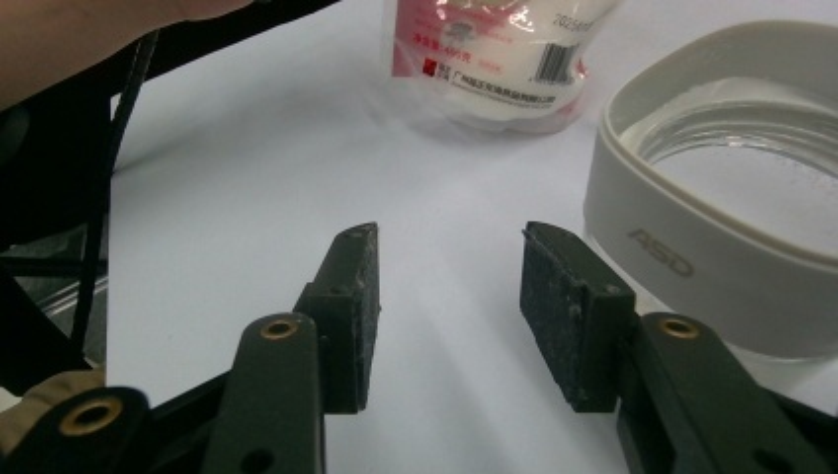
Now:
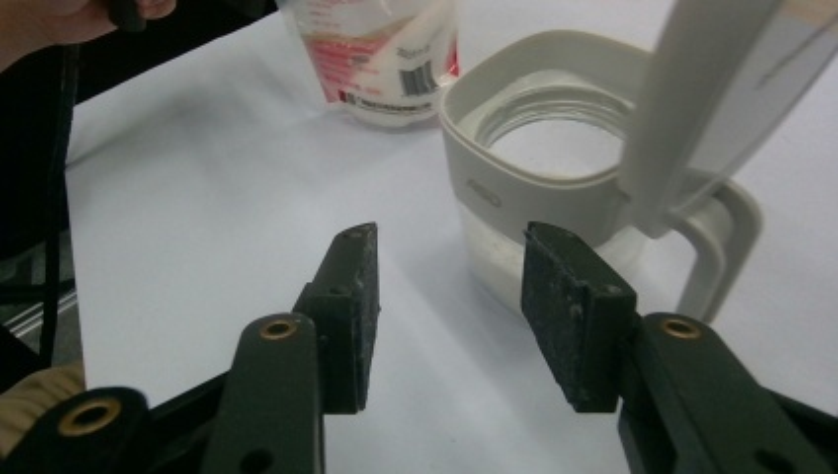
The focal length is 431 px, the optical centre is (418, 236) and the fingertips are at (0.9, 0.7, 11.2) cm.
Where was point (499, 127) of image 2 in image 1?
[664, 147]
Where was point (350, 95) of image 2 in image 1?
[445, 68]
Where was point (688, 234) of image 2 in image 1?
out of view
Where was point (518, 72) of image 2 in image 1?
[702, 76]
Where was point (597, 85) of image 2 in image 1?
[820, 104]
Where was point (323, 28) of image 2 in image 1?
out of view
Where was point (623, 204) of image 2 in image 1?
out of view
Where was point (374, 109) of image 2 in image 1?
[478, 91]
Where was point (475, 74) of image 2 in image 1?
[649, 72]
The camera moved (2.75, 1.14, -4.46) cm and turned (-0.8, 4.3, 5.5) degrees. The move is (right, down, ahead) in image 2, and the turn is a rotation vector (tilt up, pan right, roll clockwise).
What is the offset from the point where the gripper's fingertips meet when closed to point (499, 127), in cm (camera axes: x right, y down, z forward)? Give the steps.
Match in image 1: (664, 147)
Lens distortion: small
Corrected for the turn = (664, 147) rotated by (0.8, -4.3, -5.5) degrees = (614, 123)
Disparity in x = 614 - 499 = 115 px
Pixels from centre = 614 - 418 = 196 px
Depth = (focal length * move right - pixels from centre * move ahead) / disparity = (431 * 2.75 - 196 * (-4.46)) / 115 = (1185.25 - (-874.16)) / 115 = 2059.41 / 115 = 17.9 cm
Right of the camera = (x - centre x) * depth / focal length = (499 - 418) * 17.9 / 431 = 3.4 cm
Down from the camera = (y - centre y) * depth / focal length = (127 - 236) * 17.9 / 431 = -4.5 cm
Offset = (right, down, depth) - fingertips = (3.4, -4.5, 17.9) - (0.9, 0.7, 11.2) = (2.5, -5.2, 6.7) cm
Between the fingers? no
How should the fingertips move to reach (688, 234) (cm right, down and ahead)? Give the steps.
Match in image 1: out of view, so can't triangulate
Depth ≈ 12.5 cm
Right of the camera = (x - centre x) * depth / focal length = (688 - 418) * 12.5 / 431 = 7.8 cm
Down from the camera = (y - centre y) * depth / focal length = (234 - 236) * 12.5 / 431 = -0.1 cm
Offset = (right, down, depth) - fingertips = (7.8, -0.1, 12.5) - (0.9, 0.7, 11.2) = (6.9, -0.8, 1.3) cm
Between the fingers? no
